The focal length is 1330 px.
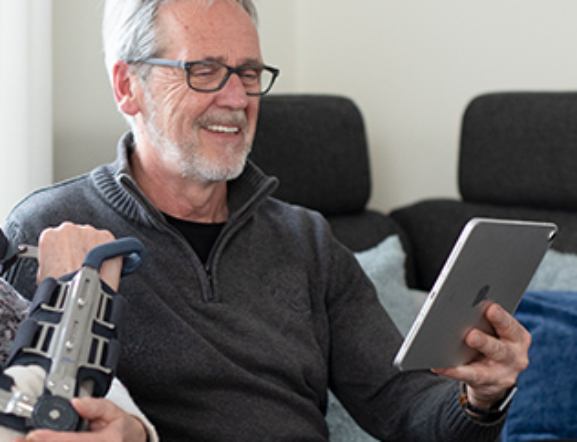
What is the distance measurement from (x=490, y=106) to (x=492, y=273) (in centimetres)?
116

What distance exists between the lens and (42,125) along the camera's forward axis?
2.43 meters

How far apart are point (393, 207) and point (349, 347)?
1.33 m

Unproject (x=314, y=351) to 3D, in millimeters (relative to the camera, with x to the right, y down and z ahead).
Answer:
(38, 191, 1955)

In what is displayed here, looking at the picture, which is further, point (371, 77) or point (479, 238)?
point (371, 77)

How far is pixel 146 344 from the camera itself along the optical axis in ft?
5.96

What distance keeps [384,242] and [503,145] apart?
13.7 inches

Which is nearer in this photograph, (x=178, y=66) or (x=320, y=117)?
(x=178, y=66)

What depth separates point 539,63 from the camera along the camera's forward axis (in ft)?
10.0

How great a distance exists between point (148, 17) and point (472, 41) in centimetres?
133

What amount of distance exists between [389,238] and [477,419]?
885mm

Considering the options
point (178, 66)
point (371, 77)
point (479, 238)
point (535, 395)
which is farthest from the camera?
point (371, 77)

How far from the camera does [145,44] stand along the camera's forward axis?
78.4 inches

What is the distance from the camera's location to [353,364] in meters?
2.01

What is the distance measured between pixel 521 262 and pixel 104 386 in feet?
2.06

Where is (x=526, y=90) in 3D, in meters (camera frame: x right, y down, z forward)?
(0.53, -0.29, 3.01)

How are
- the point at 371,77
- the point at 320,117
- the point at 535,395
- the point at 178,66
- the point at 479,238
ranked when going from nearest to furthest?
1. the point at 479,238
2. the point at 178,66
3. the point at 535,395
4. the point at 320,117
5. the point at 371,77

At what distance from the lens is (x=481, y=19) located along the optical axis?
10.3ft

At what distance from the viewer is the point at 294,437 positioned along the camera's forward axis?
187 centimetres

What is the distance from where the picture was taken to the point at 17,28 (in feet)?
7.67

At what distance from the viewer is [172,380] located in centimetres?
182

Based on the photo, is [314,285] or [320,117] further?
[320,117]

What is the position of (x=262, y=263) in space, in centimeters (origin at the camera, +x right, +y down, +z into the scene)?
(-4, 6, 198)
